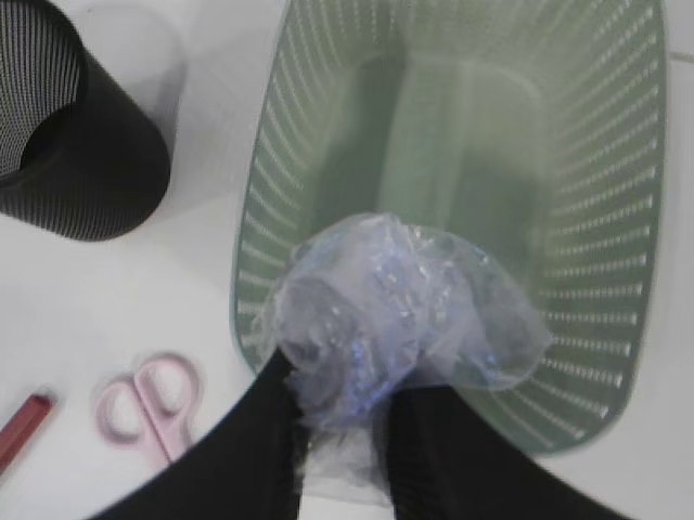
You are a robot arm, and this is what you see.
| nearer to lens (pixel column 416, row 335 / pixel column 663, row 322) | pixel column 416, row 335 |
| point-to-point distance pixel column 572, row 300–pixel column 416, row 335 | 17 cm |
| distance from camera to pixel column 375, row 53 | 31 cm |
